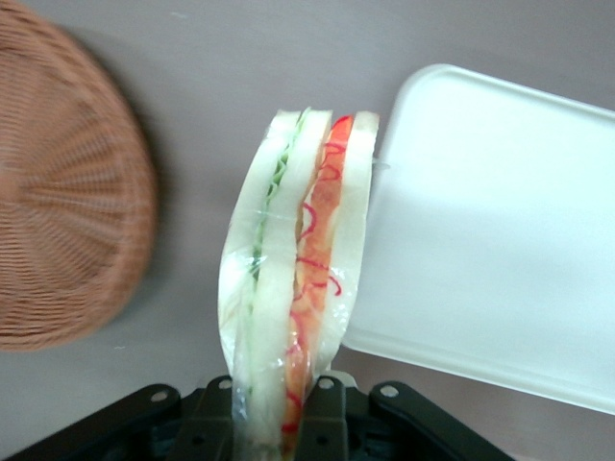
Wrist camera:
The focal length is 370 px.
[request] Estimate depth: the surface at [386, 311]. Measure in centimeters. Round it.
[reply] The camera is 36 centimeters from the surface at [386, 311].
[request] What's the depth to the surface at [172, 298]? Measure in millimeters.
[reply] Approximately 370 millimeters.
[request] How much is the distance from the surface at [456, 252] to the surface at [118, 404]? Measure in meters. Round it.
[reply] 0.30 meters or so.
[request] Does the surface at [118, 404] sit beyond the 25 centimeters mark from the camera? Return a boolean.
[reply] False
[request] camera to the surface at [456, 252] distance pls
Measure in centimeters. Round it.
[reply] Close to 34 centimeters.
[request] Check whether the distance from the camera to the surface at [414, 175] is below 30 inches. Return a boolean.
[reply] True
